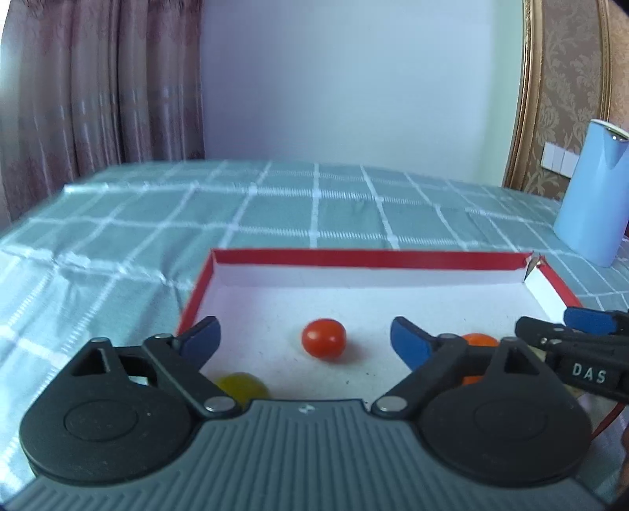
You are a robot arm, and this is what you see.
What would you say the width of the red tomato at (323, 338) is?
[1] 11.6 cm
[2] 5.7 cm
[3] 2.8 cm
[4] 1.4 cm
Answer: 3
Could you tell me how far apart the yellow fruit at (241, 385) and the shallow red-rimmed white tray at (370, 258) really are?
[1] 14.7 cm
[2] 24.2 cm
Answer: 1
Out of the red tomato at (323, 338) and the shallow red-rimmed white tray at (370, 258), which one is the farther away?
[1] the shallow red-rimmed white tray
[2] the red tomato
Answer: 1
